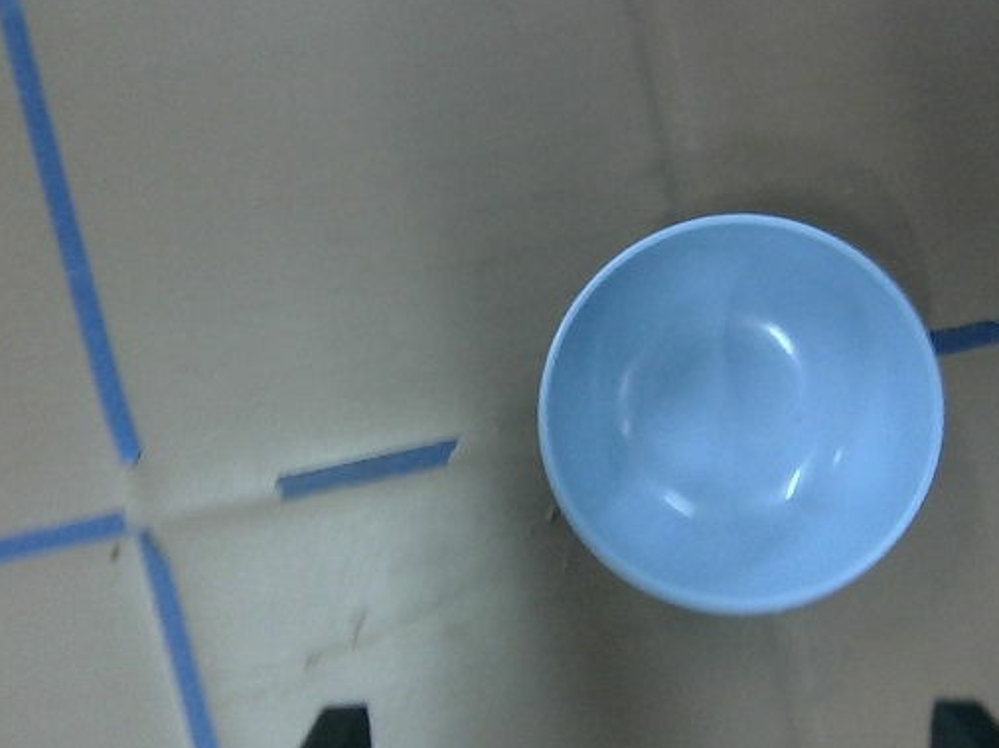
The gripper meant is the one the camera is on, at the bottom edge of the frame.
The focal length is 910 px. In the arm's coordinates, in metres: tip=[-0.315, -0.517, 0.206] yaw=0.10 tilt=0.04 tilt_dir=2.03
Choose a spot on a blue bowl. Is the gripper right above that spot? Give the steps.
Blue bowl: pixel (741, 413)
Where the gripper would land: (627, 514)
Error right in the image ≈ 0.045 m
Error up in the image ≈ 0.034 m
Image right, in the arm's axes = (cos(yaw), sin(yaw)) = (cos(0.10), sin(0.10)) = (0.995, 0.100)
Image up, in the arm's axes = (-sin(yaw), cos(yaw)) = (-0.100, 0.995)
Move = error right * image right + error up * image up = 0.045 * (0.995, 0.100) + 0.034 * (-0.100, 0.995) = (0.041, 0.038) m
Target = tip + move = (-0.315, -0.517) + (0.041, 0.038) = (-0.274, -0.479) m
Distance to move = sqrt(0.041^2 + 0.038^2) = 0.056 m
Lined up (within 0.02 m)? 0.056 >= 0.02, so no
